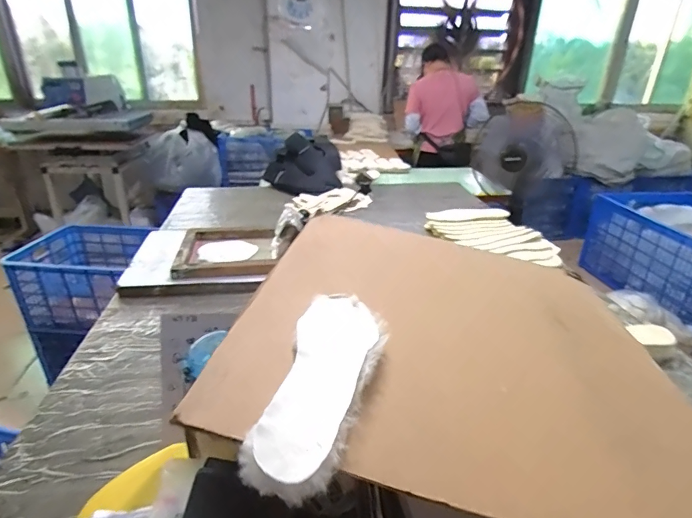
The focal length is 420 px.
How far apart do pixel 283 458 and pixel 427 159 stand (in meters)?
2.466

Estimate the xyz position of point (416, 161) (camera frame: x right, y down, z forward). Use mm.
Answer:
(443, -616, 2614)

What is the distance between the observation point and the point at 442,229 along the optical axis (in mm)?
1359

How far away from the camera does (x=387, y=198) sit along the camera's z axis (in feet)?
5.651

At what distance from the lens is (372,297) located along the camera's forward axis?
0.633m

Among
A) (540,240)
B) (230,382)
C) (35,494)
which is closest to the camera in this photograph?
(230,382)

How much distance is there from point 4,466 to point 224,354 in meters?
0.454

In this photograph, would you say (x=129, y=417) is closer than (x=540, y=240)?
Yes

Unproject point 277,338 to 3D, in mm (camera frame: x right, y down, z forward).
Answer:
(-74, 85, 447)

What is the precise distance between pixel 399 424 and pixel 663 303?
2.451m

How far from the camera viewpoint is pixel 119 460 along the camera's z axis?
2.008 feet

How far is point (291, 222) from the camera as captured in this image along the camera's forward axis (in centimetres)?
113.7

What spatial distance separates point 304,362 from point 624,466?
31.6 centimetres

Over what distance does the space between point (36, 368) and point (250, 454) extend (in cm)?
195.4

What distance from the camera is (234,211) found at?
5.238 ft

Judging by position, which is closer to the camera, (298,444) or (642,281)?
(298,444)

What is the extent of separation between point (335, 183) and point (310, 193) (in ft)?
0.400

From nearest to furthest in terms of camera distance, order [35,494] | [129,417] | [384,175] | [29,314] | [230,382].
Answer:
[230,382], [35,494], [129,417], [29,314], [384,175]

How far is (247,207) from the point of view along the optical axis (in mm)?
1627

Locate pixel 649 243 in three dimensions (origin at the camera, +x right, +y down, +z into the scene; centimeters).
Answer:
(165.5, -8.6, 226.4)

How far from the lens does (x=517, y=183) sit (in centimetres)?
175.2

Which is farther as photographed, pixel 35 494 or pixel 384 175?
pixel 384 175

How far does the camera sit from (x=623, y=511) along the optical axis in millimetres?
340
